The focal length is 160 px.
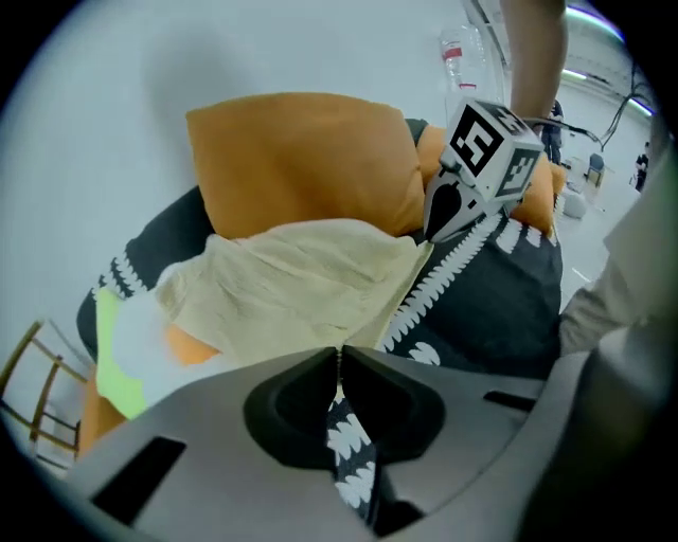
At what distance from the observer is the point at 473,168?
0.122 meters

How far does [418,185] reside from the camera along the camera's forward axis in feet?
1.162

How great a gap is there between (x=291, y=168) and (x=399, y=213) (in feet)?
0.823

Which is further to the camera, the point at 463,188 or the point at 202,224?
the point at 202,224

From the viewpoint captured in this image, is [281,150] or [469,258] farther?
[469,258]

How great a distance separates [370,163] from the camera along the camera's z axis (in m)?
0.284

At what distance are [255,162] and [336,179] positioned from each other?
0.143 metres

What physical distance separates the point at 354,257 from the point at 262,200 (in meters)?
0.184

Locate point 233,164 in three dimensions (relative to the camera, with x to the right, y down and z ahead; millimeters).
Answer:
(-172, -170, 207)

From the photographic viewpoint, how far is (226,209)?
0.232 meters

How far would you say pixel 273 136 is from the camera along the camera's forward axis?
209 millimetres

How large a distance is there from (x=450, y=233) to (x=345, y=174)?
0.681 ft

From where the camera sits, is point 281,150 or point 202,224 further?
point 202,224

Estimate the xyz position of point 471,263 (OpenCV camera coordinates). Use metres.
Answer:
(0.294, -0.010, 0.292)

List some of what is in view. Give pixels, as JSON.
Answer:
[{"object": "shorts", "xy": [308, 281]}]

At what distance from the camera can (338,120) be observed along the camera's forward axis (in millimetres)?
232

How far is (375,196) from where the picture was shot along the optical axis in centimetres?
31.0

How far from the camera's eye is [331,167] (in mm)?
260
